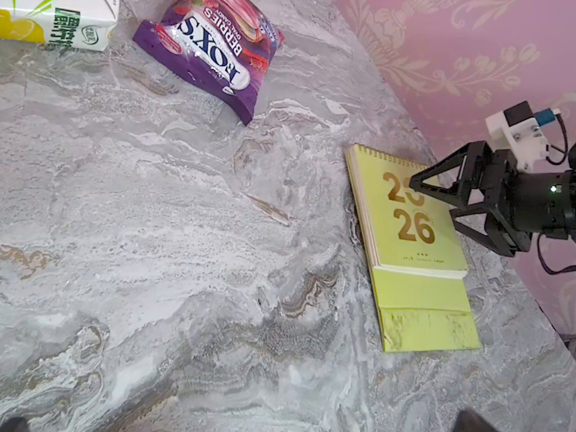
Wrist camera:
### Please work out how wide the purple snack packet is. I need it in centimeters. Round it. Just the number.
11

